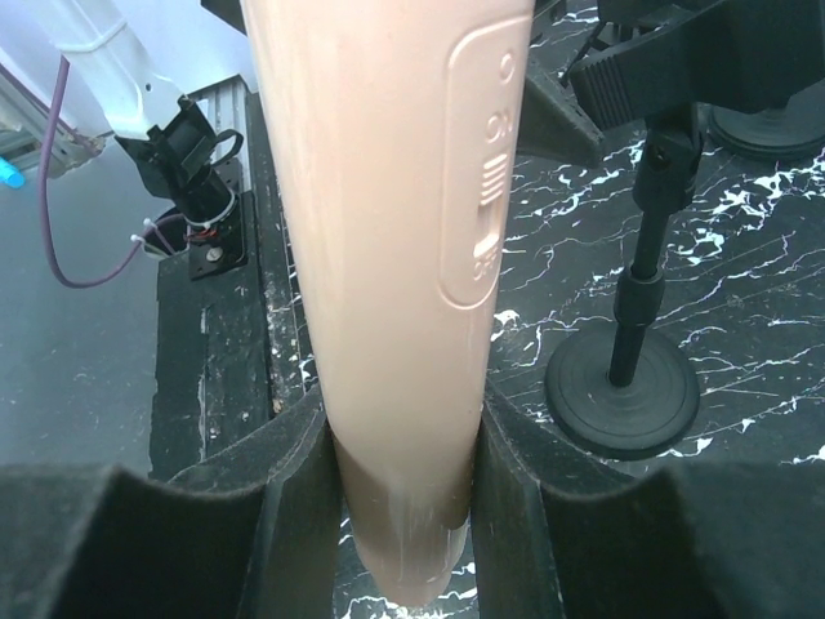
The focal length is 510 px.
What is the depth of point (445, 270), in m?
0.066
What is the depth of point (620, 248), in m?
0.456
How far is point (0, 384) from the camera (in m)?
0.560
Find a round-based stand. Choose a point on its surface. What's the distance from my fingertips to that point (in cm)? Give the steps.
Where the fingertips would meet: pixel (408, 382), depth ~ 14.9 cm
Round-based stand: pixel (632, 422), depth ~ 36.2 cm
Forward = object depth - fingertip depth = 36.2 - 14.9 = 21.3 cm
Right of the fingertips ~ 15.9 cm
Down from the fingertips ~ 5.8 cm
Straight-line distance = sqrt(forward**2 + right**2 + down**2) = sqrt(21.3**2 + 15.9**2 + 5.8**2) = 27.2 cm
